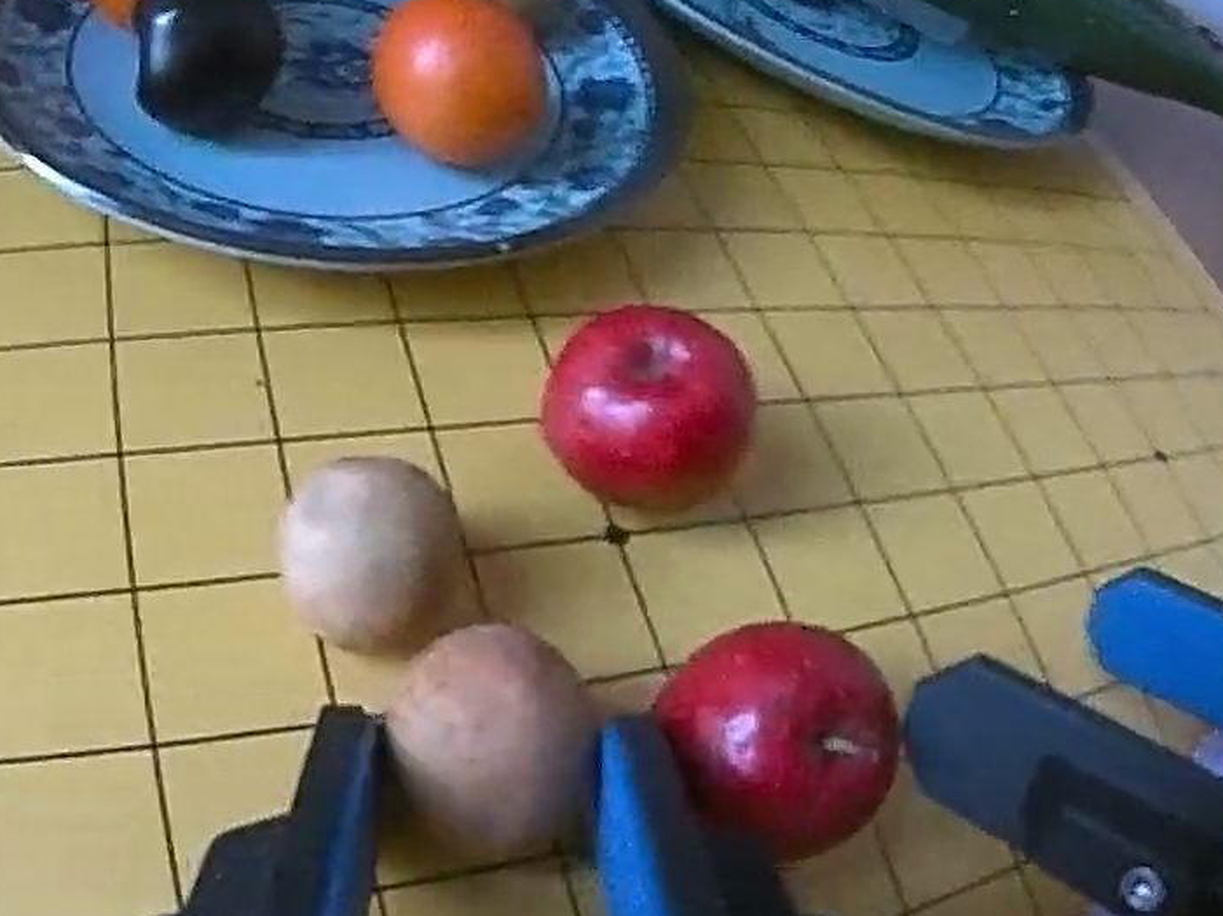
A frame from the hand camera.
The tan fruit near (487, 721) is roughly 0.023 m across.
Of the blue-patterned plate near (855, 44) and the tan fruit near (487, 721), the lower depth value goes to the tan fruit.
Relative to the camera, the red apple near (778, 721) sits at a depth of 0.110 m.
